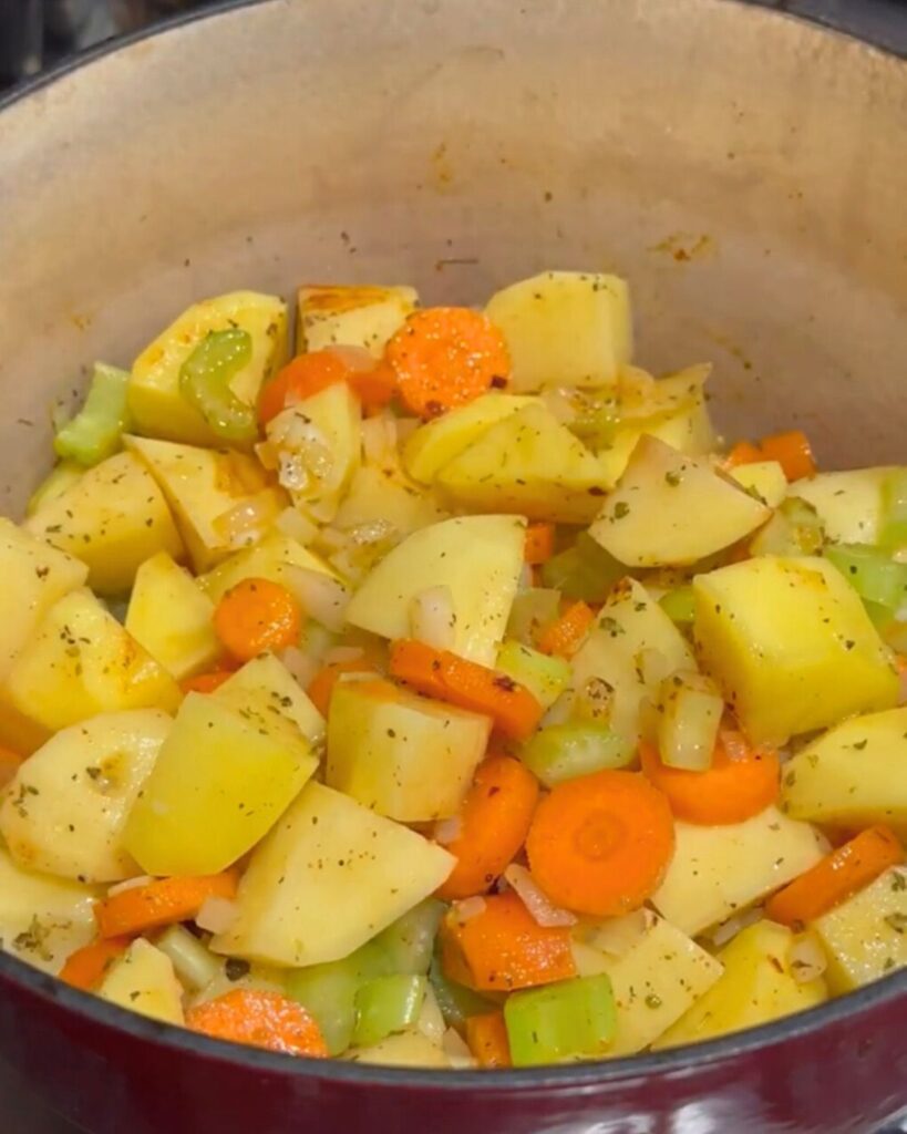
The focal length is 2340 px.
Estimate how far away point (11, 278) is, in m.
0.440
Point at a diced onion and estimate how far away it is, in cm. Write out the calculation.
Pixel: (536, 898)
Edge pixels: (507, 867), (563, 925)
Size in pixels = √((563 − 507)² + (925 − 867)²) = 81 px
Actual size ≈ 1.3 cm
Distance from the camera = focal length × actual size / size in pixels = 2340 × 1.3 / 81 = 37.6 cm
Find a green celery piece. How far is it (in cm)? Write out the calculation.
Pixel: (574, 751)
Edge pixels: (521, 758), (634, 745)
Size in pixels = √((634 − 521)² + (758 − 745)²) = 114 px
Actual size ≈ 2.0 cm
Distance from the camera = focal length × actual size / size in pixels = 2340 × 2.0 / 114 = 41.1 cm
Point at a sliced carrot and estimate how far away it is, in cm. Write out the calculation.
Pixel: (466, 687)
Edge pixels: (390, 649), (538, 720)
Size in pixels = √((538 − 390)² + (720 − 649)²) = 164 px
Actual size ≈ 2.8 cm
Distance from the camera = focal length × actual size / size in pixels = 2340 × 2.8 / 164 = 40.0 cm
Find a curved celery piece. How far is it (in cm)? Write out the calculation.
Pixel: (217, 383)
Edge pixels: (212, 331), (229, 440)
Size in pixels = √((229 − 212)² + (440 − 331)²) = 110 px
Actual size ≈ 2.2 cm
Distance from the camera = focal length × actual size / size in pixels = 2340 × 2.2 / 110 = 46.8 cm
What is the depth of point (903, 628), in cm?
43.7
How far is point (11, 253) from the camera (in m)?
0.438
